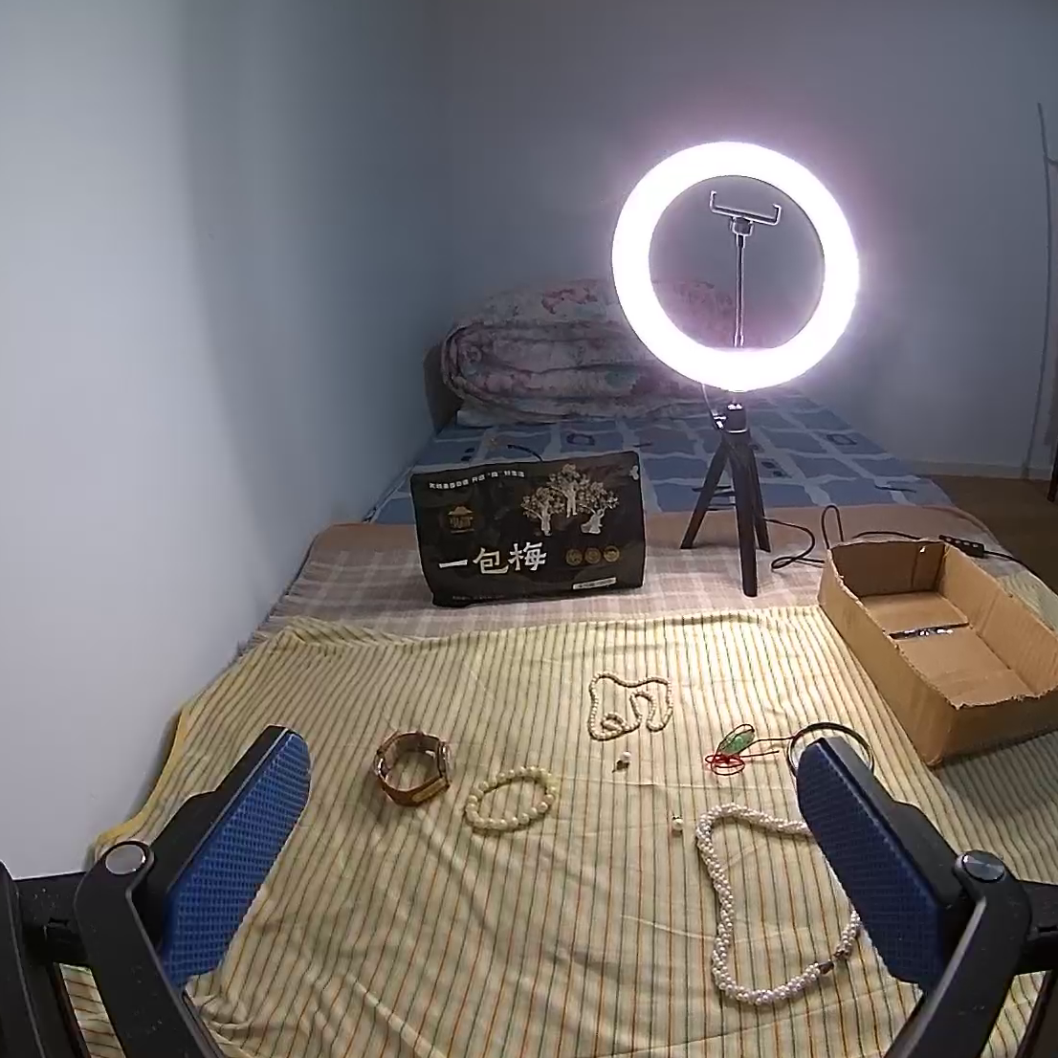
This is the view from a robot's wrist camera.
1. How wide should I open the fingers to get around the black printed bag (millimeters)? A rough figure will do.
145
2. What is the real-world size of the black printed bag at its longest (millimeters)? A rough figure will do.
240
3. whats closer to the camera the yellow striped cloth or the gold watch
yellow striped cloth
